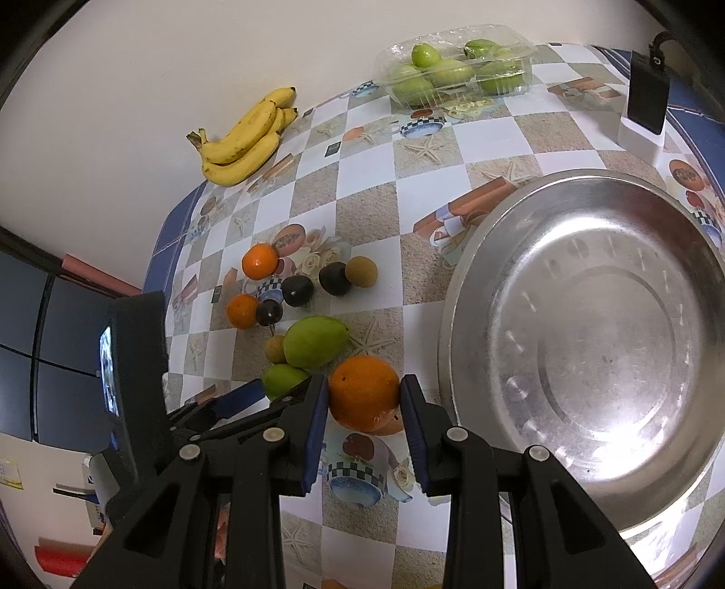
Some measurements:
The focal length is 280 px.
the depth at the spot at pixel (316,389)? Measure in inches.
approx. 4.1 in
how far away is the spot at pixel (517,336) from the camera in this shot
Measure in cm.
approx. 15.8 cm
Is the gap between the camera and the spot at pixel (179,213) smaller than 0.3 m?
no
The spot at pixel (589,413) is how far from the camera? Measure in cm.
approx. 12.0 cm
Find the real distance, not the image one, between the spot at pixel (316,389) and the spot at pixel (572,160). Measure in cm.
approx. 26.0 cm
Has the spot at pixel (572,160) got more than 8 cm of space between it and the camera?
yes
